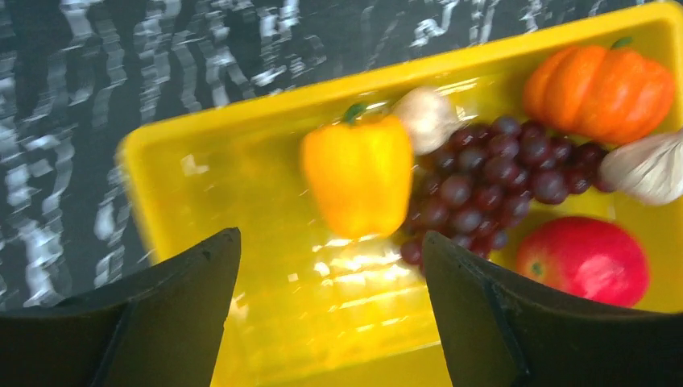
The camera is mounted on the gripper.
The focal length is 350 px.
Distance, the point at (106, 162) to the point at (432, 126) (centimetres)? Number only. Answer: 25.0
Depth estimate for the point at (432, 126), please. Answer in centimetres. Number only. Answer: 23.8
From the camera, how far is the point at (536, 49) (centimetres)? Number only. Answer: 21.6
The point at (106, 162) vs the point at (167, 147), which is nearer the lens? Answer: point at (167, 147)
